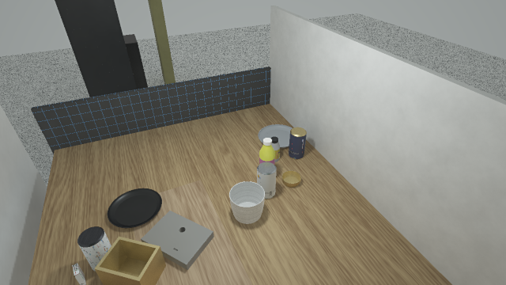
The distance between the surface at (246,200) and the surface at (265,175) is 126 millimeters.
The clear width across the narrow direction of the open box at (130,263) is 84 millimeters.
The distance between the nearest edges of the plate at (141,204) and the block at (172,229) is 32 millimeters.
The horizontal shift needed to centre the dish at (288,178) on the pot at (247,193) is 220 millimeters.
